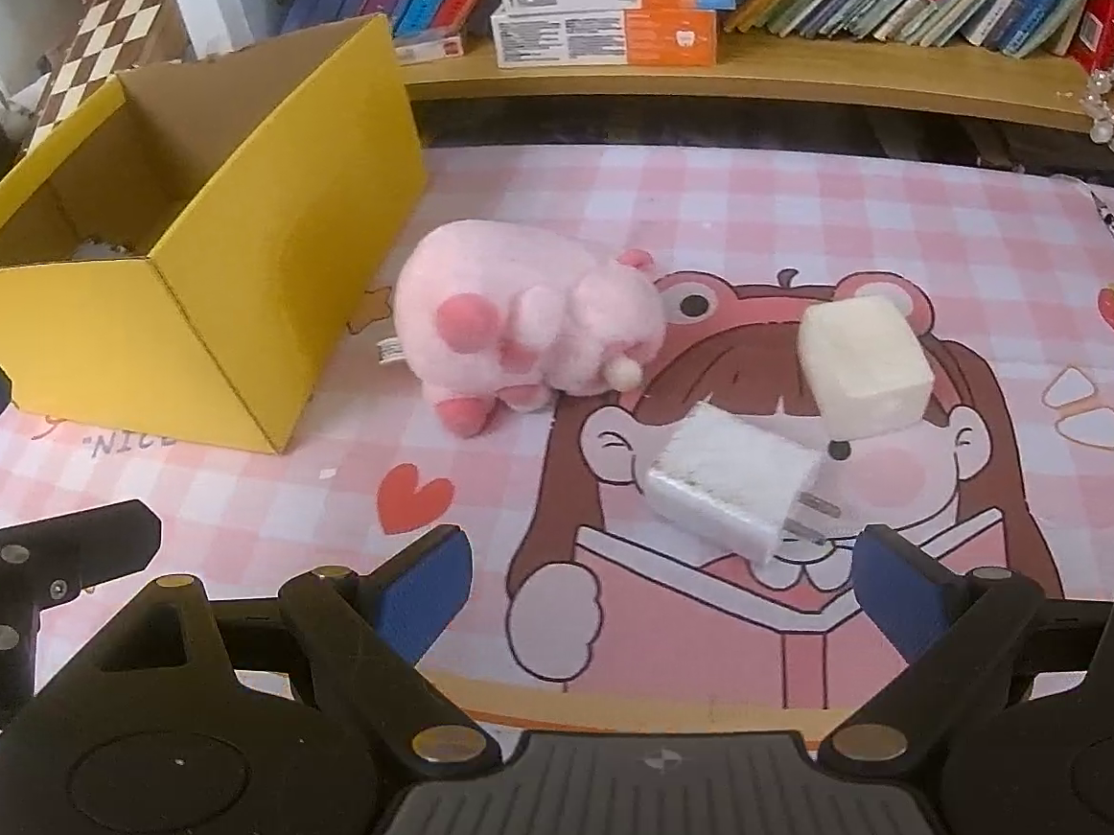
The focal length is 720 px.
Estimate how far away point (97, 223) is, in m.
0.38
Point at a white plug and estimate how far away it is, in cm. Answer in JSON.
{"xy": [738, 485], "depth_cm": 24.3}
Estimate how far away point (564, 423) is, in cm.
29.8
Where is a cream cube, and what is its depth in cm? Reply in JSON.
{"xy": [865, 365], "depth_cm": 27.3}
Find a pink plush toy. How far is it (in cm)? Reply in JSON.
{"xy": [528, 325], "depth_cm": 25.5}
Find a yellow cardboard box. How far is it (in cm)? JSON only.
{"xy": [173, 263], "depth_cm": 21.3}
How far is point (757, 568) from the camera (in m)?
0.25
